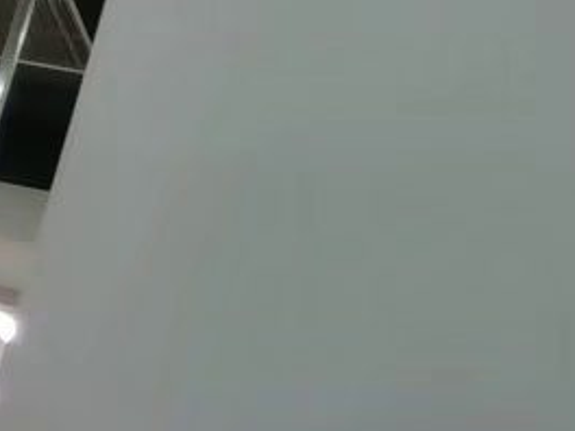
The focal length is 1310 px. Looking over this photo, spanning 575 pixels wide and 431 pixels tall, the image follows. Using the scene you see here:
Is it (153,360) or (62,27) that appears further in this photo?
(62,27)

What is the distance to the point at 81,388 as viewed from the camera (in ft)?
2.637

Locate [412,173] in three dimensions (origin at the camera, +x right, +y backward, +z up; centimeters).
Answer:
(7.8, -82.5, 2.7)

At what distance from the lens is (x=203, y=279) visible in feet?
2.686

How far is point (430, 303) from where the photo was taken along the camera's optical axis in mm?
800

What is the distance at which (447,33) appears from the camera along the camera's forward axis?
33.44 inches

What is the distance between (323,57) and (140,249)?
6.65 inches

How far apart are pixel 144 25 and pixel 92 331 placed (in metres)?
0.204

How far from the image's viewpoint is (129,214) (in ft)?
2.744

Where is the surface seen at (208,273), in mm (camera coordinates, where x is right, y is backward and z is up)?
(-49, -819, -36)

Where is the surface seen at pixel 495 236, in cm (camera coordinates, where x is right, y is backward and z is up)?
(12.8, -80.8, -1.3)

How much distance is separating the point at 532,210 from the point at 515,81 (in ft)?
0.282

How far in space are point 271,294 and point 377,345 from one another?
0.240ft

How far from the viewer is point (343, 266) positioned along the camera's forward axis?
2.666ft

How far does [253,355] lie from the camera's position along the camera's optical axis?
2.626 ft

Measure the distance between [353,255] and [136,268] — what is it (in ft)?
0.441

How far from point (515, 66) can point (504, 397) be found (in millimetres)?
214

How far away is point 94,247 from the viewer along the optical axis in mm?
832

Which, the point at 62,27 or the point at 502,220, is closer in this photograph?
the point at 502,220

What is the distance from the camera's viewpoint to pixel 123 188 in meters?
0.842

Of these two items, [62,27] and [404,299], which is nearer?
[404,299]
